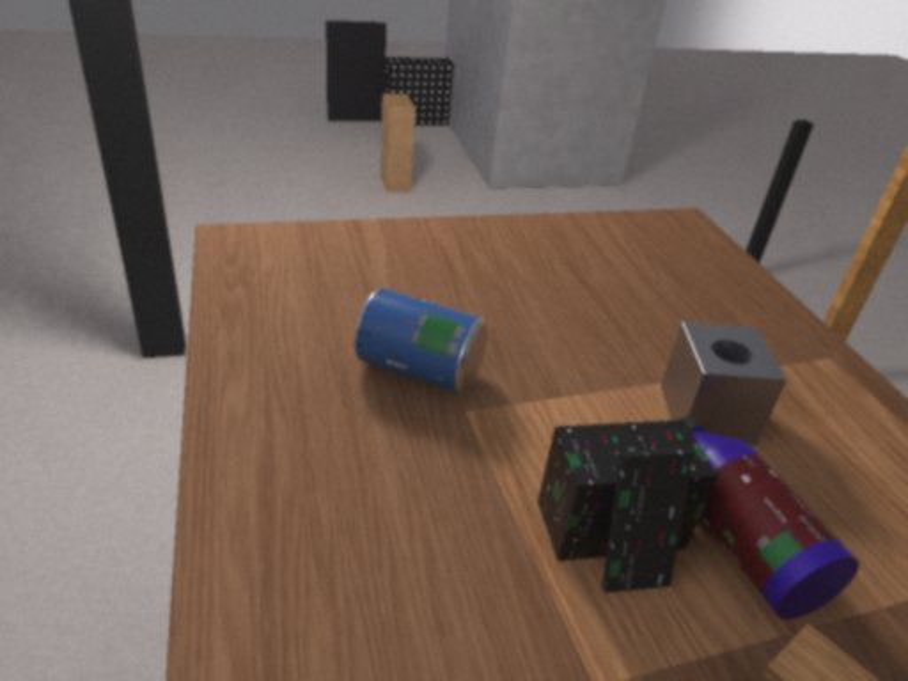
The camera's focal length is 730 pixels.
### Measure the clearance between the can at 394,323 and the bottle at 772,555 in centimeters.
18.1

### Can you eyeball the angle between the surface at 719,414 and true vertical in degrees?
0

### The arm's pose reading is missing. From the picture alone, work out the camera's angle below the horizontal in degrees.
36

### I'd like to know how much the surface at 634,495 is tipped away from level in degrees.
74

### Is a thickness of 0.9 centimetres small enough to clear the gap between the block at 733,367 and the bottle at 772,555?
yes

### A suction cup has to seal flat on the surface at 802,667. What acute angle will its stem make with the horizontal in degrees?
90

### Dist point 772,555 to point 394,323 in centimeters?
35.5

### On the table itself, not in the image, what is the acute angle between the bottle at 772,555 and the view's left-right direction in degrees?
70

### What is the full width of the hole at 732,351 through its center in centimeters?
3.6

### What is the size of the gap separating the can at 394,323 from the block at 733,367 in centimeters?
17.8

